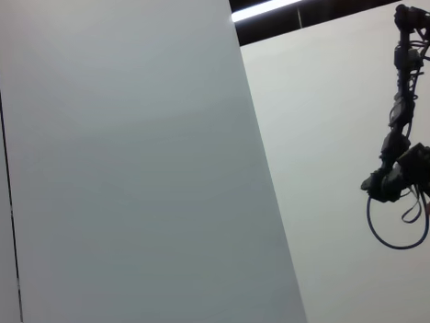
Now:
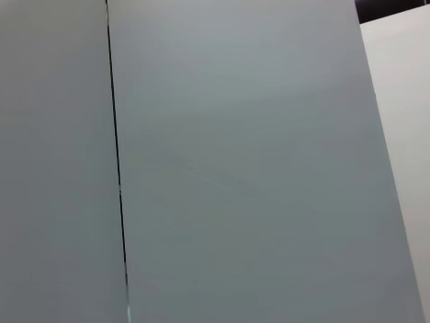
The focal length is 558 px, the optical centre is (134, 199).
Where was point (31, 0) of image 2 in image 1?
out of view
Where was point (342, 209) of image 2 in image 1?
[230, 225]
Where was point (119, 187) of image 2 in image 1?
[11, 207]
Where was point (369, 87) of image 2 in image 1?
[252, 108]
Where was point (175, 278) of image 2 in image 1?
[71, 301]
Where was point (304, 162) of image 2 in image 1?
[194, 180]
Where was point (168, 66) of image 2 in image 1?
[59, 83]
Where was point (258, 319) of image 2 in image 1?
out of view
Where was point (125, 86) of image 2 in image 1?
[15, 103]
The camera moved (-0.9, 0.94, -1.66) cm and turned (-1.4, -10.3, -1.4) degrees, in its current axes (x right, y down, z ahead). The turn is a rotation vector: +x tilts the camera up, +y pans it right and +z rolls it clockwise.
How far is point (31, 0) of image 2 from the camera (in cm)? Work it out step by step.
Same point in image 1: out of view, so can't triangulate
Depth by eye ≈ 82.8 cm
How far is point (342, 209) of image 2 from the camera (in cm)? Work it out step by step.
Same point in image 1: (230, 225)
Lens distortion: small
Corrected for the turn = (230, 225) rotated by (1.4, 10.3, 1.4) degrees = (337, 216)
Shift in y = 216 − 209 = 7 px, too small to triangulate
Depth by eye ≈ 77.7 cm
